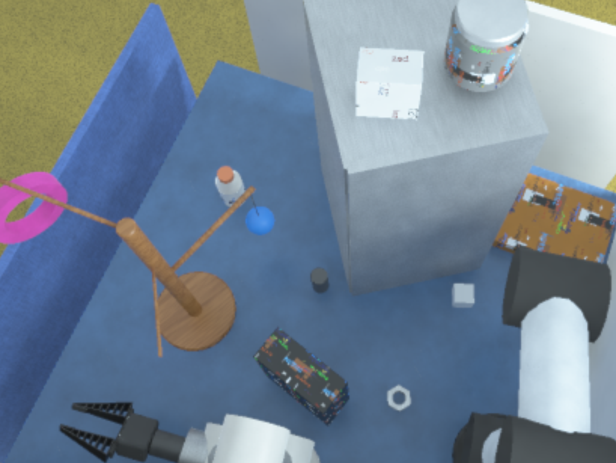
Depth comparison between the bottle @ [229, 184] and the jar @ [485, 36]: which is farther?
bottle
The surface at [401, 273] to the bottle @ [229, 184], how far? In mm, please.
361
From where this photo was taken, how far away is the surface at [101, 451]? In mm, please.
1127
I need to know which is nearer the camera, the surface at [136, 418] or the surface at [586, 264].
surface at [586, 264]
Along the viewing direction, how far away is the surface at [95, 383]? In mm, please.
1356
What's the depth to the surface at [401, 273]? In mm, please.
1305
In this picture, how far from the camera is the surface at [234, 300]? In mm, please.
1380
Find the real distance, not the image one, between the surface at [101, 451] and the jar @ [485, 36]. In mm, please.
816
